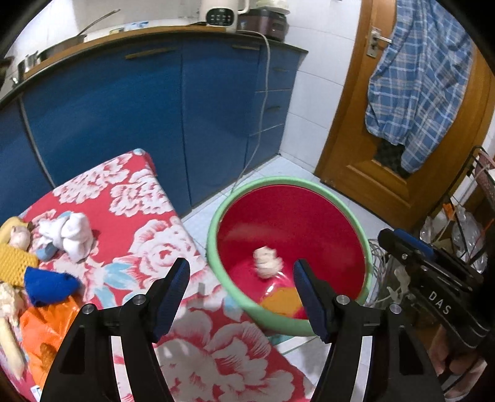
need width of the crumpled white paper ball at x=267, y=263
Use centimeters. Close to 6.5 centimeters.
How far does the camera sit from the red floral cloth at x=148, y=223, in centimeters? It's about 21.8 centimeters away.
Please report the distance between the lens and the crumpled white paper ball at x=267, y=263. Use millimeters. Its depth is about 437 millimeters.
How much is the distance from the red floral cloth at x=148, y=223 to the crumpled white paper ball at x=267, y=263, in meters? I'd say 0.301 meters.
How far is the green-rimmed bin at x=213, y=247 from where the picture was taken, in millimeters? 219 millimeters, roughly.
